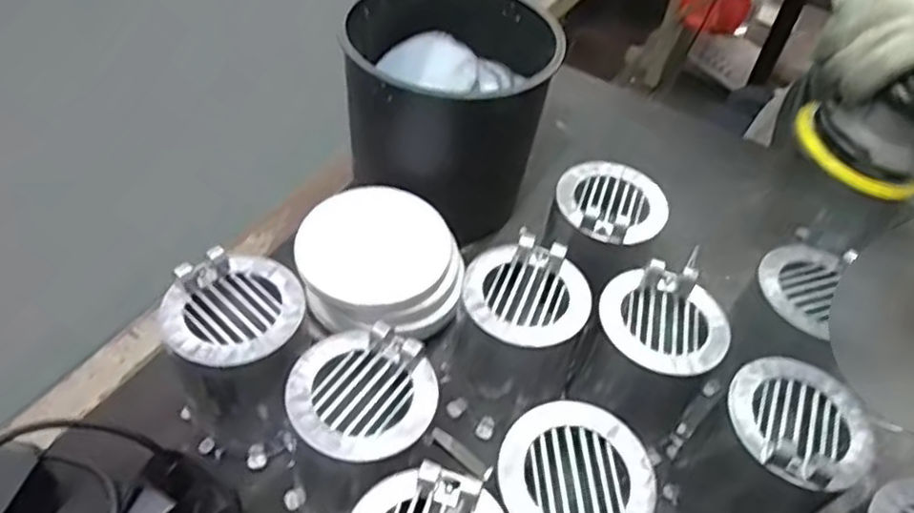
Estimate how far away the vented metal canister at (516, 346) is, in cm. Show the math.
Opposite edges: (553, 244), (481, 441)
True size ≈ 15.3 cm
Size in the image = √((553 − 481)² + (441 − 244)²) = 210 px
Focal length ≈ 690 px
Depth = focal length × true size / size in the image = 690 × 15.3 / 210 = 50.3 cm
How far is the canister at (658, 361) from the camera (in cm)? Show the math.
Opposite edges: (698, 245), (595, 404)
True size ≈ 13.8 cm
Size in the image = √((698 − 595)² + (404 − 245)²) = 189 px
Depth = focal length × true size / size in the image = 690 × 13.8 / 189 = 50.4 cm
